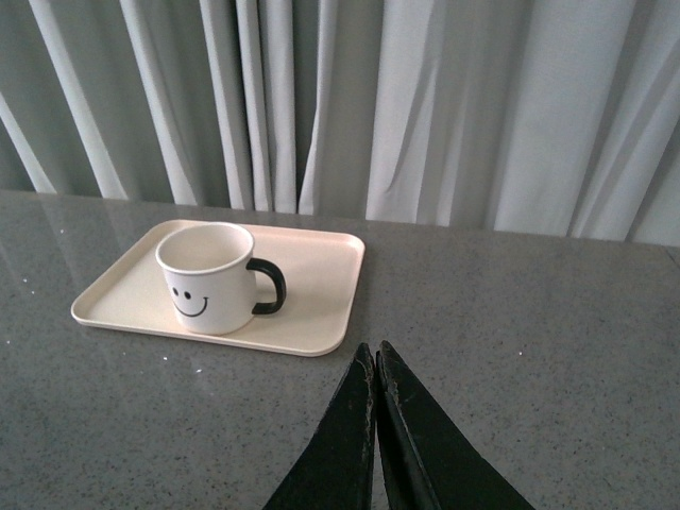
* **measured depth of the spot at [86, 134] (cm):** 65.6
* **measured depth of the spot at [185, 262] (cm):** 45.1
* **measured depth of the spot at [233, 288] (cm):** 41.0
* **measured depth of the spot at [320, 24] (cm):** 49.0
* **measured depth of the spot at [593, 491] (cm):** 30.5
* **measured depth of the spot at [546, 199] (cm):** 57.1
